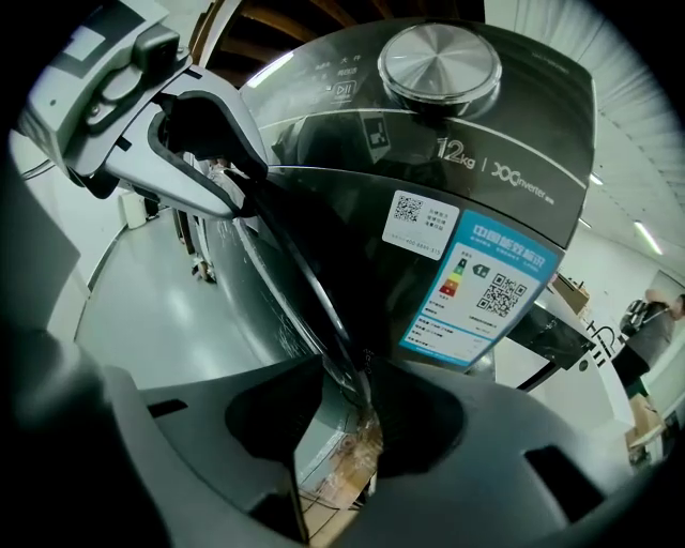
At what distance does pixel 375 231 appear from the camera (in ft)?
0.357

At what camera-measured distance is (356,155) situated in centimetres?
9.6

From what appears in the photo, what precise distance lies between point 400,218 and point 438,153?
4.5cm

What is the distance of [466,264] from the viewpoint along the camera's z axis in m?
0.085

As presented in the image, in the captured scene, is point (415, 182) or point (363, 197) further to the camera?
point (363, 197)

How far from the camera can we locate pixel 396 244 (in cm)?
10.4

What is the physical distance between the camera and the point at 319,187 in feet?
0.396

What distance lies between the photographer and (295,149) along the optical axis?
120 mm

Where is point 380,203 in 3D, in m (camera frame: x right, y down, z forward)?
(0.023, -0.047, 0.100)

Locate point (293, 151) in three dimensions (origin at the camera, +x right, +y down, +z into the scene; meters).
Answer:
(-0.046, -0.112, 0.122)

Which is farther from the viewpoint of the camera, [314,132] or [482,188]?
[314,132]

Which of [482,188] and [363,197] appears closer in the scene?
[482,188]

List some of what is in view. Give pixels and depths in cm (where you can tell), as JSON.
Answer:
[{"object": "blue-edged sticker", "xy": [471, 284], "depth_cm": 8.7}, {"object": "silver knob", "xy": [439, 65]}]

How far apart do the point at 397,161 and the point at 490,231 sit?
69mm

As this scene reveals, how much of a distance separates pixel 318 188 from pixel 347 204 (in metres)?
0.031

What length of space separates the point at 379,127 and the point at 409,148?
0.082 ft

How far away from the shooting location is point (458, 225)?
0.261 feet

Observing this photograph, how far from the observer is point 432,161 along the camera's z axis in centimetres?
7.4
